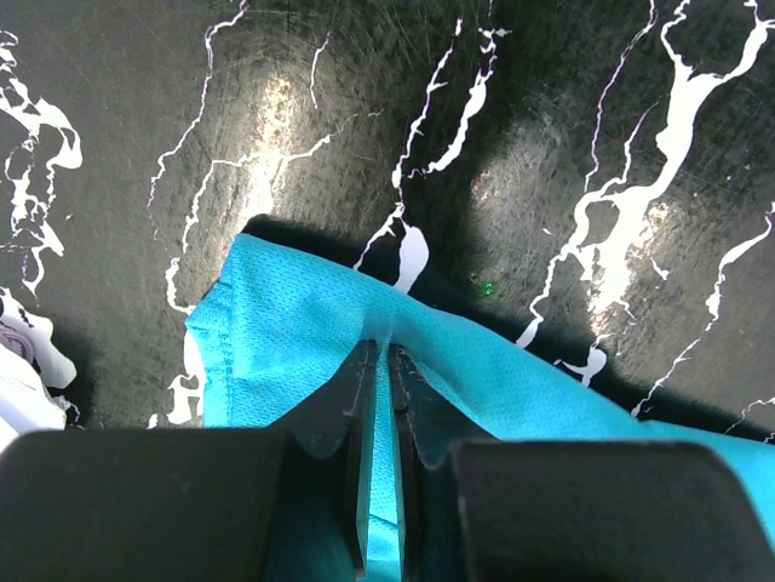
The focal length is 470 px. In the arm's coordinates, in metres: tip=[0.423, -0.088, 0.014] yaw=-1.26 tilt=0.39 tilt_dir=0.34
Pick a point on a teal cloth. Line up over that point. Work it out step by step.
Teal cloth: at (303, 352)
Going straight down, the gripper lands at: (383, 356)
Error right in the image ≈ -0.024 m
Error up in the image ≈ 0.004 m
Image right, in the arm's axes = (cos(yaw), sin(yaw)) = (cos(-1.26), sin(-1.26)) = (0.306, -0.952)
Image up, in the arm's axes = (-sin(yaw), cos(yaw)) = (0.952, 0.306)
Move = error right · image right + error up · image up = -0.024 · (0.306, -0.952) + 0.004 · (0.952, 0.306) = (-0.004, 0.024) m
New position = tip + move = (0.423, -0.088) + (-0.004, 0.024) = (0.419, -0.064) m
Length of the move = √((-0.004)² + 0.024²) = 0.024 m
Lined up to begin with (within 0.02 m)? 0.024 ≥ 0.02, so no
